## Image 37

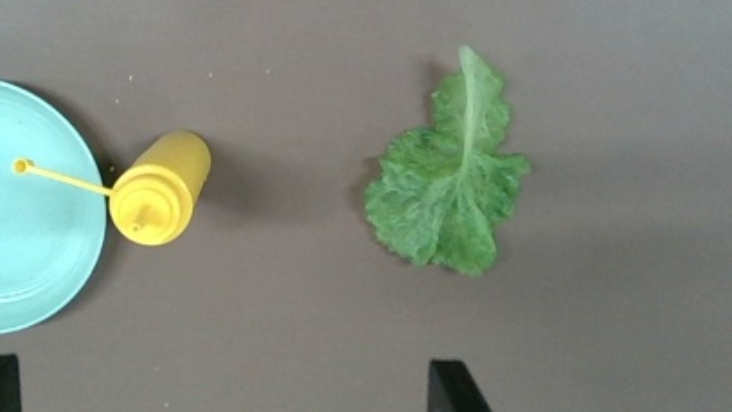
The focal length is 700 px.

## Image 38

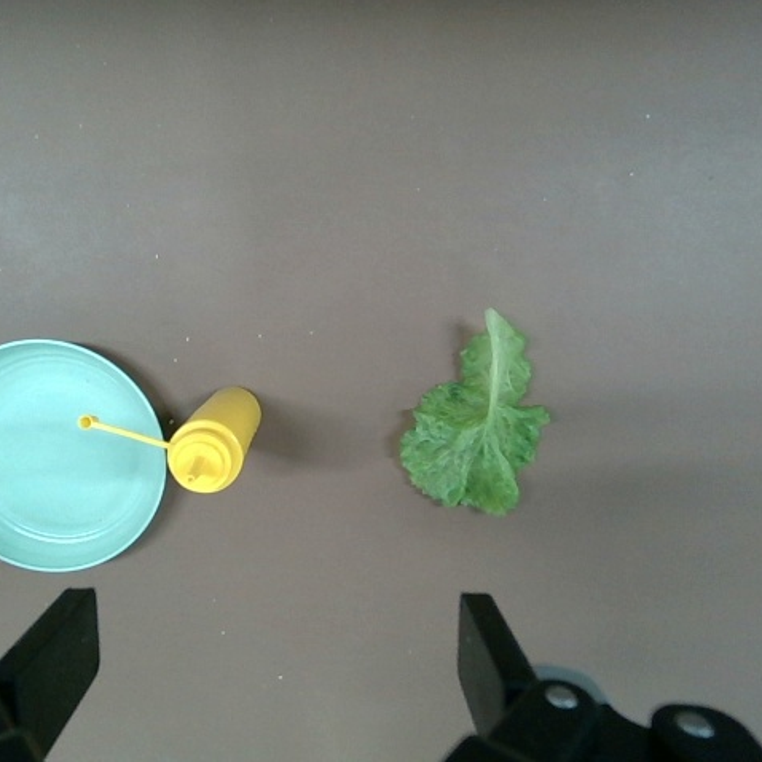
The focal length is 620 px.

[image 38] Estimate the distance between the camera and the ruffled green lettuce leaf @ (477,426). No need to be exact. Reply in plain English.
50 cm from the camera.

